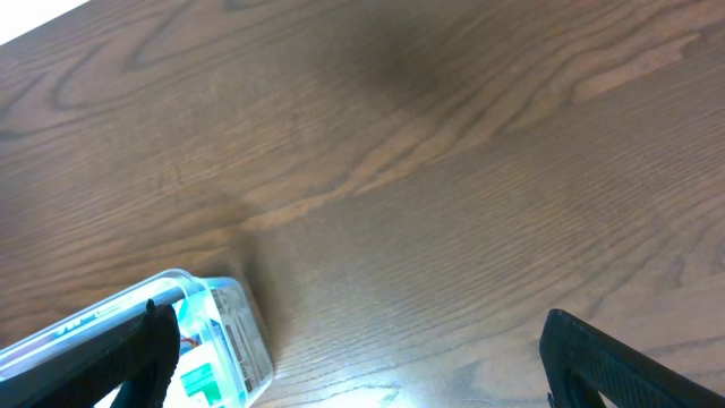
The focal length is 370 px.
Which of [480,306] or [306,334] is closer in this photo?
[480,306]

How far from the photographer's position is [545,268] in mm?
325

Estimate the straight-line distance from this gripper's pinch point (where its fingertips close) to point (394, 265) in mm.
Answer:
255

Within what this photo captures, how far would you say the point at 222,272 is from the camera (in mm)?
373

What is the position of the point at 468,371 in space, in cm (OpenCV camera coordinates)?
(9.7, 15.0, 32.6)

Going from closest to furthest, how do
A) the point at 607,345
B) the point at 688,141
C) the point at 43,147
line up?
the point at 607,345
the point at 688,141
the point at 43,147

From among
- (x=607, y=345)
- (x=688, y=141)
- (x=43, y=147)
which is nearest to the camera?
(x=607, y=345)

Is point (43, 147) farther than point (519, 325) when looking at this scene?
Yes

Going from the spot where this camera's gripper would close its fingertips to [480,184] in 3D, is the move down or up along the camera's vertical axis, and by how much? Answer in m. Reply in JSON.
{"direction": "up", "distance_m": 0.052}

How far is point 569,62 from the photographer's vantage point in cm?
34.4

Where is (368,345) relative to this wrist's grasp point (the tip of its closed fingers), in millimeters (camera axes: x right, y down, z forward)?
(9, 98, 247)

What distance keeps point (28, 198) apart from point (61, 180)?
0.151 ft

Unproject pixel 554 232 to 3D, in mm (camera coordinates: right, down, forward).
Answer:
(175, 27, 328)

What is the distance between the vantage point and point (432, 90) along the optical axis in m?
0.361

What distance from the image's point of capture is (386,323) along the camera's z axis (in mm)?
341

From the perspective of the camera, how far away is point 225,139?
0.390 metres

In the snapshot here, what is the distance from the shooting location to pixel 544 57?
1.142 feet

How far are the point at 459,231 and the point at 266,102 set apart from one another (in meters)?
0.237

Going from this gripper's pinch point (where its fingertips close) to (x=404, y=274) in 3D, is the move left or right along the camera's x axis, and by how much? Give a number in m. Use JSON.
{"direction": "right", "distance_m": 0.043}

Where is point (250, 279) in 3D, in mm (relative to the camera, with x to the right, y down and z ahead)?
(-108, 77, 367)

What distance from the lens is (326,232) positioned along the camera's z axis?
0.361 m

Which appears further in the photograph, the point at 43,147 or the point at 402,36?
the point at 43,147

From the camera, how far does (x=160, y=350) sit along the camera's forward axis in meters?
0.081

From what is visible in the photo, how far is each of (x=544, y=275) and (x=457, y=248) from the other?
0.079 meters

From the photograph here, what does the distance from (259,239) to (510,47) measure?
31.1 cm

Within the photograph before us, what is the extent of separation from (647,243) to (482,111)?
183 millimetres

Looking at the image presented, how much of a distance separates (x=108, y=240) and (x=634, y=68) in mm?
556
